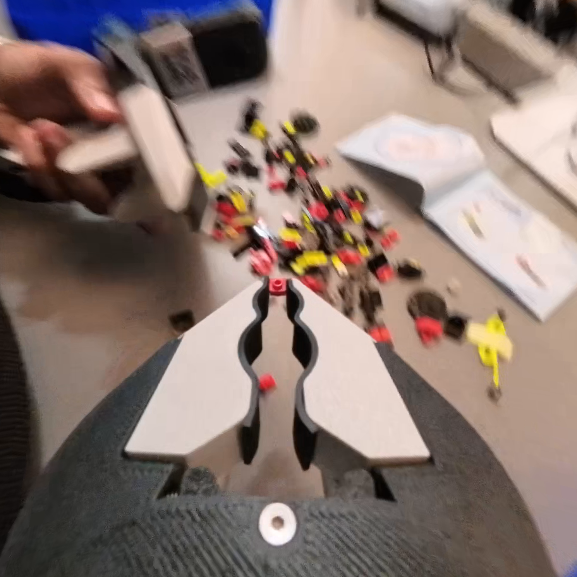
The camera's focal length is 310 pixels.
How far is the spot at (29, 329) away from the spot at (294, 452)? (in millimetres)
A string stretched from the spot at (29, 329) to the spot at (294, 452) would measure 200 millimetres.
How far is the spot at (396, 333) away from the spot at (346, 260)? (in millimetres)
A string stretched from the spot at (396, 333) to the spot at (346, 260) would measure 71 millimetres.
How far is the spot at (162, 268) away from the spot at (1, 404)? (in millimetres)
A string stretched from the spot at (162, 268) to the spot at (1, 404) would measure 130 millimetres.
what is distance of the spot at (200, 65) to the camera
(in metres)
Seen from the camera, the spot at (200, 65) lies at a depth of 0.231 metres.
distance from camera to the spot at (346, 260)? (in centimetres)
From the viewpoint of this photo, the spot at (346, 260) is 26.2 centimetres away.
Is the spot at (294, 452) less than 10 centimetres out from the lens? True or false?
false
